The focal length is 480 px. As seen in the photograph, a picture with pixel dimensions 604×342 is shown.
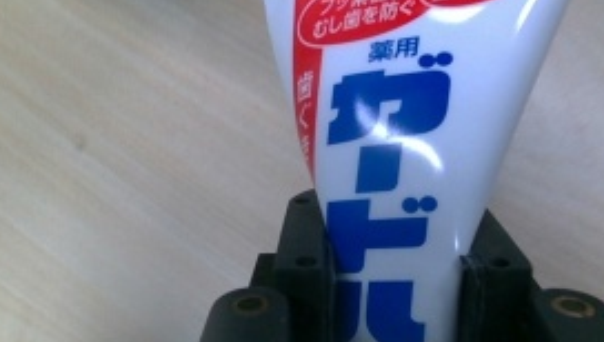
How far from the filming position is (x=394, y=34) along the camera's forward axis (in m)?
0.069

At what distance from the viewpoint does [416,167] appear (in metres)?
0.069

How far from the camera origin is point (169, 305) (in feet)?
0.572

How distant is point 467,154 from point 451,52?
0.047ft

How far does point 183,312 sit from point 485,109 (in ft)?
0.457

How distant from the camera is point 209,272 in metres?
0.170

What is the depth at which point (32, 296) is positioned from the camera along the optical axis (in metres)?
0.189

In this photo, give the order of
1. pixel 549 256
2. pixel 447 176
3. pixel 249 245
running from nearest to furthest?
1. pixel 447 176
2. pixel 549 256
3. pixel 249 245

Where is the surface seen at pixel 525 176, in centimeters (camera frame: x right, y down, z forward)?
(6.8, 0.2, 14.3)

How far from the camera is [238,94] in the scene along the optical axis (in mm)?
167

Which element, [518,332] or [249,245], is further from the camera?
[249,245]

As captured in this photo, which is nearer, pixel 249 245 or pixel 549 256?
pixel 549 256

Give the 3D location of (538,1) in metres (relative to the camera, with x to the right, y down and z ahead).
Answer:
(0.032, -0.023, 0.064)

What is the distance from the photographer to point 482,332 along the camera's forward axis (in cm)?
7.2

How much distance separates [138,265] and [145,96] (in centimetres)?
6.0

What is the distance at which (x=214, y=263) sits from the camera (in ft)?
0.557

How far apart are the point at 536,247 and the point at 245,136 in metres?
0.100
